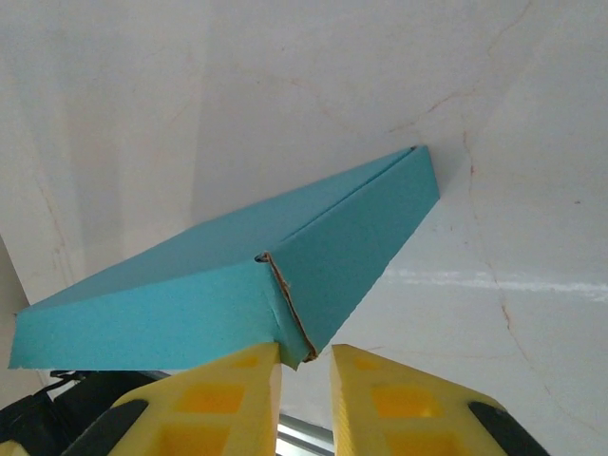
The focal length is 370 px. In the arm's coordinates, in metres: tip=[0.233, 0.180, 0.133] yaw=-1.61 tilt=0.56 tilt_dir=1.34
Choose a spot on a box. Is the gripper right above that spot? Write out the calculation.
Box: at (237, 286)
Spot straight below the gripper: (307, 361)
Error right in the image ≈ -0.017 m
Error up in the image ≈ 0.019 m
Image right, in the arm's axes = (cos(yaw), sin(yaw)) = (cos(-1.61), sin(-1.61)) = (-0.039, -0.999)
Image up, in the arm's axes = (-sin(yaw), cos(yaw)) = (0.999, -0.039)
Move = error right × image right + error up × image up = -0.017 × (-0.039, -0.999) + 0.019 × (0.999, -0.039) = (0.020, 0.016) m
Goal = tip + move = (0.233, 0.180) + (0.020, 0.016) = (0.253, 0.196) m
Length of the move = √(0.020² + 0.016²) = 0.026 m
Lined up (within 0.02 m)? 0.026 ≥ 0.02, so no
